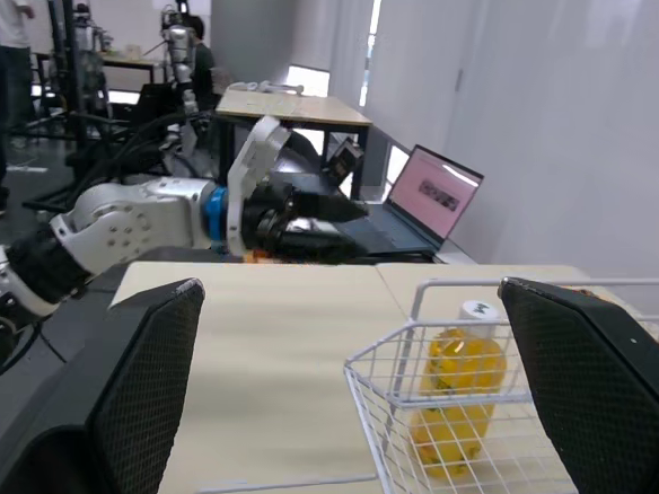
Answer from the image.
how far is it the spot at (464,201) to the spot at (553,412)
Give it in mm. 1037 mm
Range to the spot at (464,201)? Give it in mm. 1071 mm
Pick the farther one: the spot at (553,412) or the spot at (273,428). the spot at (273,428)
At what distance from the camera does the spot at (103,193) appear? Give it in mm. 356 mm
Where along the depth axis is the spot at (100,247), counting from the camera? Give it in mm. 347 mm
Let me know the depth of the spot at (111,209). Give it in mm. 344 mm
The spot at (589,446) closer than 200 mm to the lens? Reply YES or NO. YES
